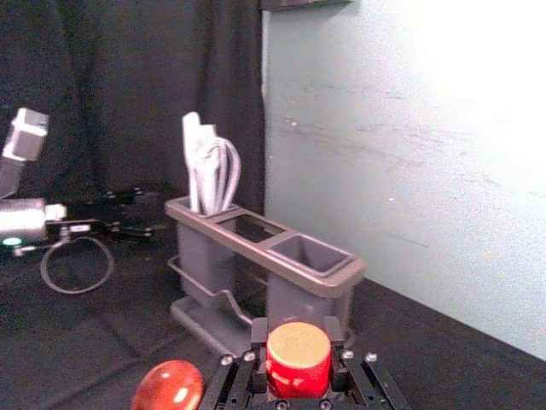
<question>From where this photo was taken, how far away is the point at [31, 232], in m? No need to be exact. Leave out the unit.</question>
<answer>0.42</answer>
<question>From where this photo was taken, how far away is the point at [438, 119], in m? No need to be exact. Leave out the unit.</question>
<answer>0.69</answer>
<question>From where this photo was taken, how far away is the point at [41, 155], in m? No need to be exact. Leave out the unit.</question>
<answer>0.76</answer>
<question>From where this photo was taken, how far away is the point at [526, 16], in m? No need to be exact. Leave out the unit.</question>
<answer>0.56</answer>
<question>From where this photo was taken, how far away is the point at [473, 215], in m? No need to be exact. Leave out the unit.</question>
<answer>0.69</answer>
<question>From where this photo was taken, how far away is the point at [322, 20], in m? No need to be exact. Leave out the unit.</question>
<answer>0.82</answer>
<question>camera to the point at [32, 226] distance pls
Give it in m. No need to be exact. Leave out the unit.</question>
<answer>0.41</answer>
